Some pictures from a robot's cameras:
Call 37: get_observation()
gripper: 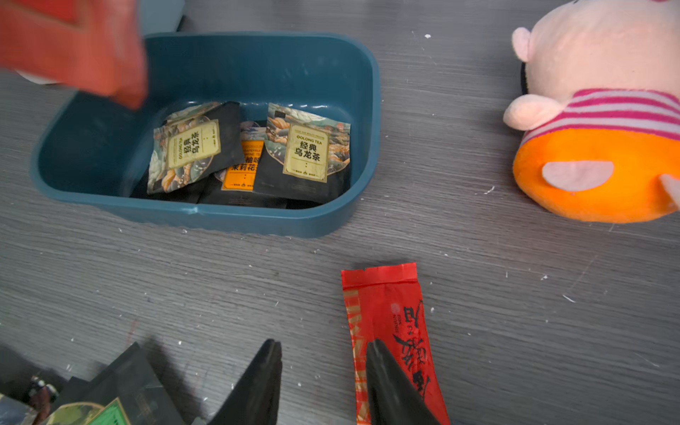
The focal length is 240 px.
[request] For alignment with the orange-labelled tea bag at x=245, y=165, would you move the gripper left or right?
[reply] left
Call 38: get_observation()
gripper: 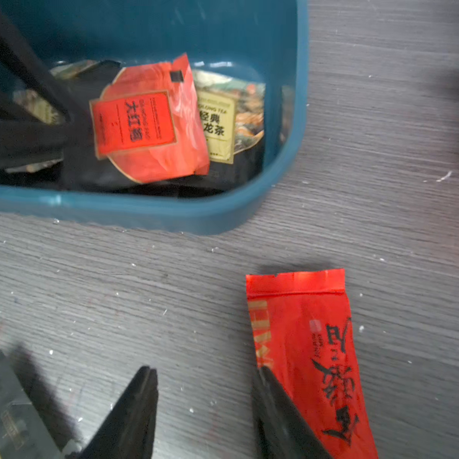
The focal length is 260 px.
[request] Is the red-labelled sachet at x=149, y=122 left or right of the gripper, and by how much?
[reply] left by 3.5 centimetres
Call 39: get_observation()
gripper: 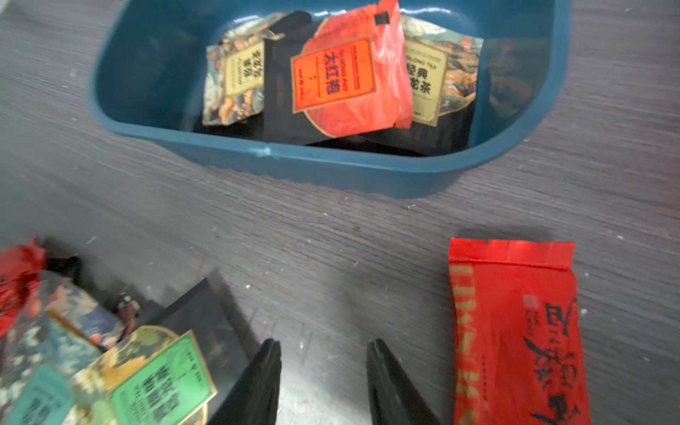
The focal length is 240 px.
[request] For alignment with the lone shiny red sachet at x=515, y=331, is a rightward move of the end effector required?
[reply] yes
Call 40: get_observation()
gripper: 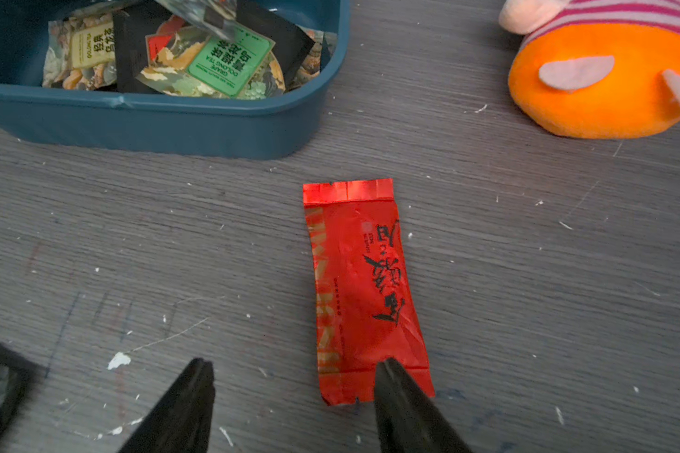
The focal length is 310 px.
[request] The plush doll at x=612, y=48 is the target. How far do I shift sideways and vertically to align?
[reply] right by 16.6 centimetres, up by 7.8 centimetres
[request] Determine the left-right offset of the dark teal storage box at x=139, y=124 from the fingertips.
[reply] left by 8.7 centimetres
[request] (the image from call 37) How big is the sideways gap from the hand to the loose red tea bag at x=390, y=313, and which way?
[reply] right by 3.9 centimetres
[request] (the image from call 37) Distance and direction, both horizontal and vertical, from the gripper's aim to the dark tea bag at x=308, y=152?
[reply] left by 2.0 centimetres, up by 4.1 centimetres
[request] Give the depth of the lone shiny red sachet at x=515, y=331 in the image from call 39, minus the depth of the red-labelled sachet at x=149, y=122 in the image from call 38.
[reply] -3.4 centimetres
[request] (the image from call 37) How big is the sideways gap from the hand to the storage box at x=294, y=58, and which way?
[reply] left by 3.3 centimetres
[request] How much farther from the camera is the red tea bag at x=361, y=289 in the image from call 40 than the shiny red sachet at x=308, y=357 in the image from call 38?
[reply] 3.3 centimetres
